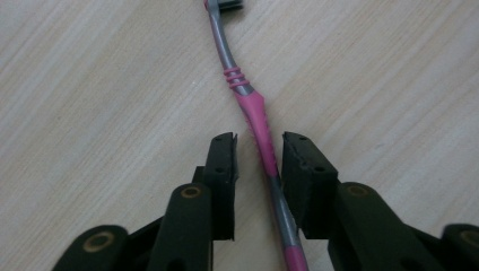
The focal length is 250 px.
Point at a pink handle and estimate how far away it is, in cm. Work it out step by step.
Pixel: (252, 102)
Edges: (248, 95), (276, 164)
Apparent size = √((276 - 248)² + (164 - 95)²) = 74 px
Real size ≈ 3.4 cm
Depth = focal length × real size / apparent size = 250 × 3.4 / 74 = 11.5 cm
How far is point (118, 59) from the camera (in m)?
0.123
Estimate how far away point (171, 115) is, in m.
0.121
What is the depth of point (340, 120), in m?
0.116
